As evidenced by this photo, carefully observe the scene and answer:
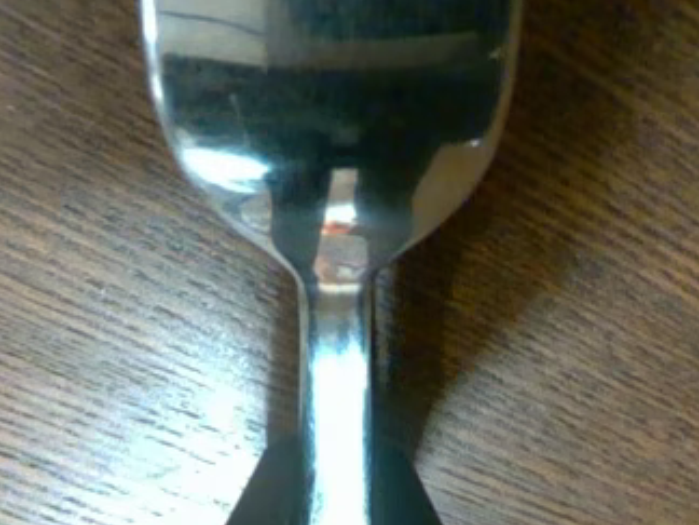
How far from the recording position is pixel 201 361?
0.087 m

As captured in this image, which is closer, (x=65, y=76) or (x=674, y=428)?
(x=65, y=76)

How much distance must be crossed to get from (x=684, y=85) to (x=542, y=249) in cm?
2.2

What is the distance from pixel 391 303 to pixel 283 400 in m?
0.020

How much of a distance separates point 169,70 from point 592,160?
4.3 cm

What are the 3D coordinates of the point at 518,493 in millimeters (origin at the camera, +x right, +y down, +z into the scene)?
(24, 32, 100)

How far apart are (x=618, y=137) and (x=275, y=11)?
38mm

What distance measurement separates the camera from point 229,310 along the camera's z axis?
0.272ft

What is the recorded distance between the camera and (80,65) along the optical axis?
67mm

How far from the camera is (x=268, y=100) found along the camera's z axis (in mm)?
59

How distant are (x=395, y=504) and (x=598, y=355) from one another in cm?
3.1

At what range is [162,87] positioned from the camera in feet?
0.196

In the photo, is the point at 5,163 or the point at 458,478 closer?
the point at 5,163

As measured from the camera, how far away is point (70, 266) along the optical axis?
79mm

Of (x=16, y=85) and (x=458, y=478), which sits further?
(x=458, y=478)

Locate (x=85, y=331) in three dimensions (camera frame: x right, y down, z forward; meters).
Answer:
(-0.032, 0.008, 0.084)

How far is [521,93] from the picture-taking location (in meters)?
0.069

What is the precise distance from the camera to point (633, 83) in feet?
0.224

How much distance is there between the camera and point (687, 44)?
2.60 inches

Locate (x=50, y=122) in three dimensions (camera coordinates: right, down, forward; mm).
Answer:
(-30, -14, 70)
